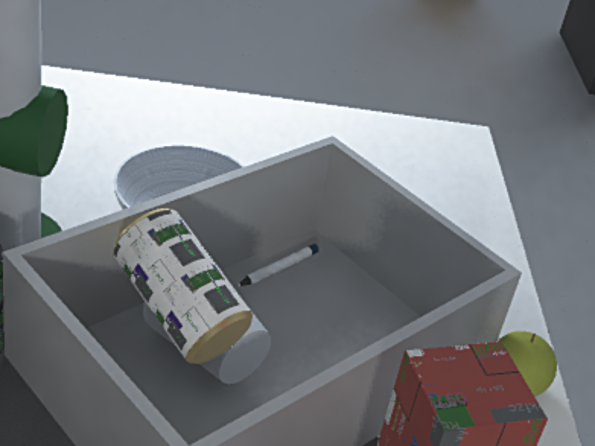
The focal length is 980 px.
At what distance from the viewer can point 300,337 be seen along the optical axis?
961mm

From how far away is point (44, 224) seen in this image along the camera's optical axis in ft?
3.239

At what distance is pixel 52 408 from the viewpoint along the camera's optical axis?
0.839 m

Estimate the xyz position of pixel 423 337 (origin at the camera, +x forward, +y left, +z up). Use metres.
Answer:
(0.831, -0.107, -0.096)

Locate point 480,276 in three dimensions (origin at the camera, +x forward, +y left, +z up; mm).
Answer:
(929, -173, -50)

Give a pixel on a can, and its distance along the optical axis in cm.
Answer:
(181, 285), 80.0 cm

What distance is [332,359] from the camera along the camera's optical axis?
94.3cm

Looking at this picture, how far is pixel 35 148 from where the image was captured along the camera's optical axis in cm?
84.9

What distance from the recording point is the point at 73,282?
88.1cm

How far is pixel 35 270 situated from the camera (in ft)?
2.756

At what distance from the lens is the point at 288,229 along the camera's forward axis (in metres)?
1.064
